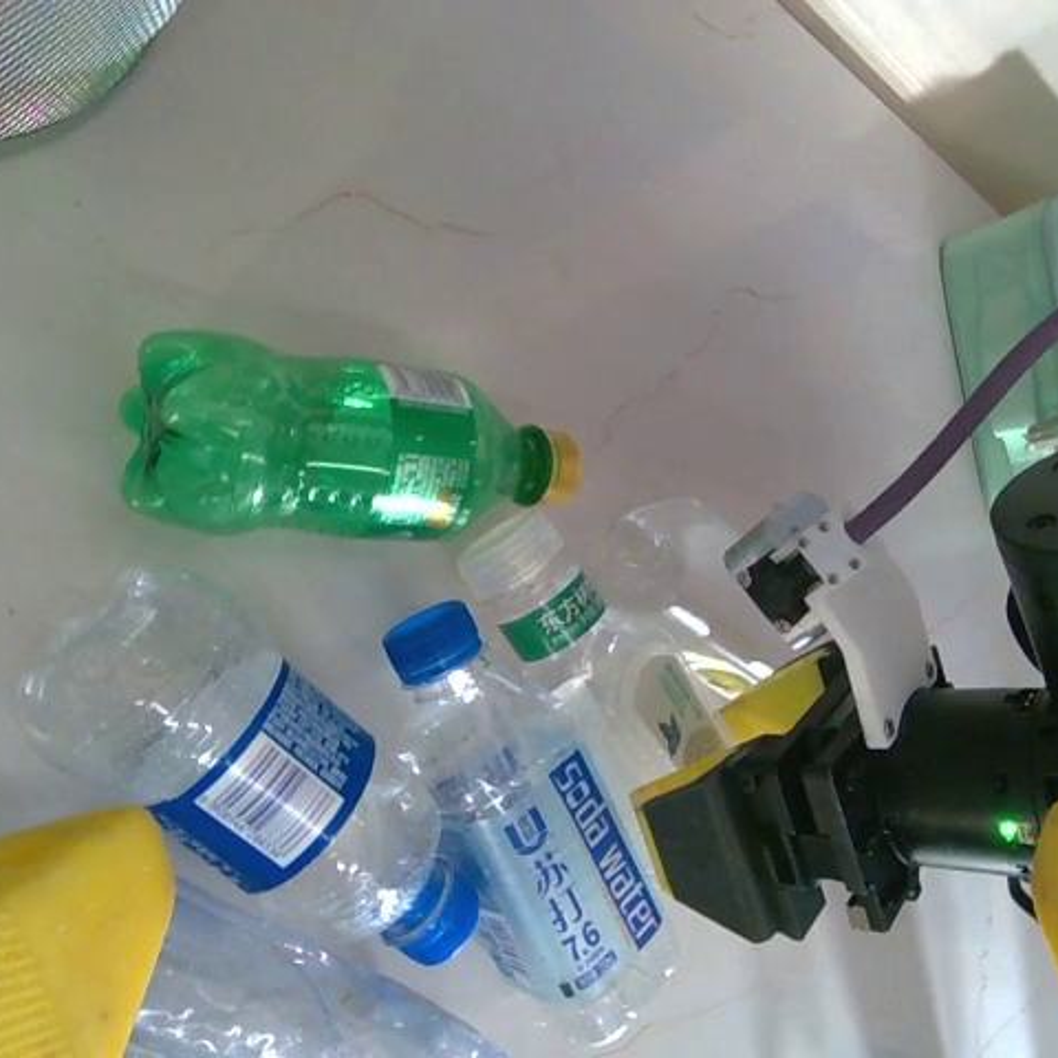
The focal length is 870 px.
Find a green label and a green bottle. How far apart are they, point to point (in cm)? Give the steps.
Green label: at (547, 629), depth ≈ 33.3 cm
Green bottle: at (258, 439), depth ≈ 25.2 cm
Gap across the image ≈ 10.3 cm
Depth gap = 33.3 - 25.2 = 8.1 cm
Distance = √(gap across the image² + depth gap²) = √(10.3² + 8.1²) = 13.1 cm
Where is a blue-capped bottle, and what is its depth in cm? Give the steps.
Position in the image: (576, 931)
Edge pixels: (452, 858), (600, 784)
Span in the image = √((600 - 452)² + (858 - 784)²) = 165 px
True span ≈ 5.7 cm
Distance from the camera = focal length · true span / span in the image = 870 · 5.7 / 165 = 30.1 cm
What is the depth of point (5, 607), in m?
0.250
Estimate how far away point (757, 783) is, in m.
0.269
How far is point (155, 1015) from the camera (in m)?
0.220
